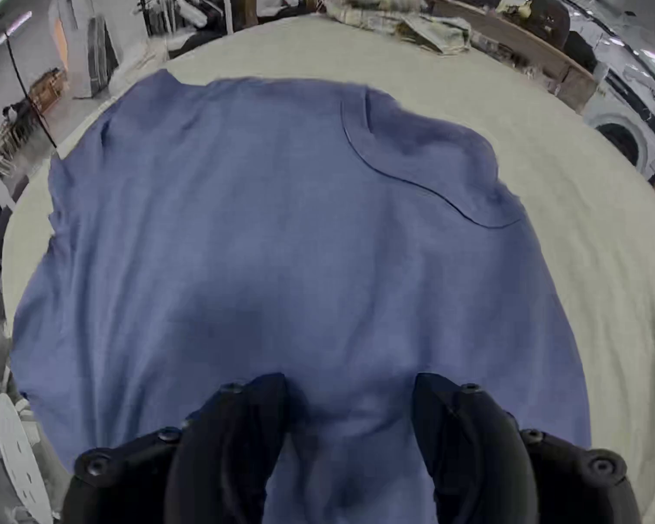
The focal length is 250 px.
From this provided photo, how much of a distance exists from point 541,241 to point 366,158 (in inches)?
4.98

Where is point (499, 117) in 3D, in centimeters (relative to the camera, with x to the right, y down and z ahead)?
(17.6, -15.4, 18.7)

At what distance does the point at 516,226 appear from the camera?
12.3 cm

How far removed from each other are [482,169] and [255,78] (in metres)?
0.216

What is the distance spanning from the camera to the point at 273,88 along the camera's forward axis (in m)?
0.180

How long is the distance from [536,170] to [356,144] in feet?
0.524

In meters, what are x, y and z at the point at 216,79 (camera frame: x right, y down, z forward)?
(-0.119, -0.190, 0.196)

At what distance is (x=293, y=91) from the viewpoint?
0.177 metres

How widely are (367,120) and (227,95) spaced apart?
0.421 ft

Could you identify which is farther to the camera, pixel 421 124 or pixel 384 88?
pixel 384 88

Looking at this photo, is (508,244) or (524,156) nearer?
(508,244)

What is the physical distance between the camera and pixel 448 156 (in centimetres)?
14.4

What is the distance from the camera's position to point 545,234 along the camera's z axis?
0.396 feet

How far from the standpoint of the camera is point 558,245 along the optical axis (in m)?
0.118

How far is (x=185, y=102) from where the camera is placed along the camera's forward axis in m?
0.174

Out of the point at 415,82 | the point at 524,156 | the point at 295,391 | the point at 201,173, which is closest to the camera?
the point at 295,391

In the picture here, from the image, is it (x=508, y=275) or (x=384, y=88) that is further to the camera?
(x=384, y=88)

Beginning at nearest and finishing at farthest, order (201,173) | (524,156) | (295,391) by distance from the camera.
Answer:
(295,391), (201,173), (524,156)

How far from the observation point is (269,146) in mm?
146

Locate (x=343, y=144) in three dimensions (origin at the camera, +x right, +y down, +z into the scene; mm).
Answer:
(9, -76, 147)

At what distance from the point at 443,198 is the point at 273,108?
5.51 inches

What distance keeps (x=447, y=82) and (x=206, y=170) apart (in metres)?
0.271

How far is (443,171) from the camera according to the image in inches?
5.48
